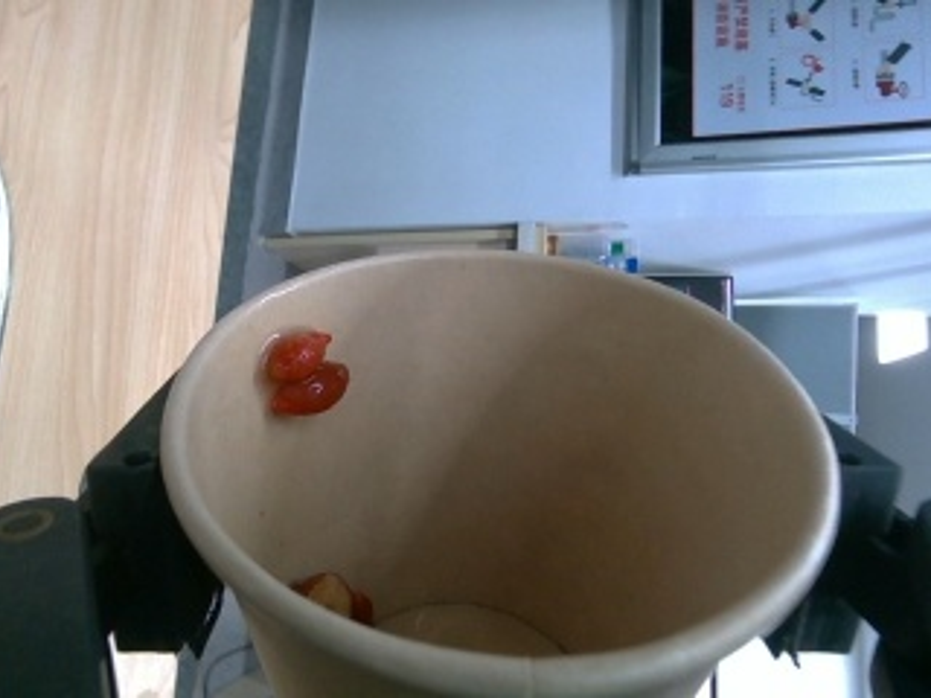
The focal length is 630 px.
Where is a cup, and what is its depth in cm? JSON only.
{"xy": [560, 478], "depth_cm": 12.2}
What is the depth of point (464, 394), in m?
0.123
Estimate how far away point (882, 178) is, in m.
1.252
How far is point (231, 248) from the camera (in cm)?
150.3
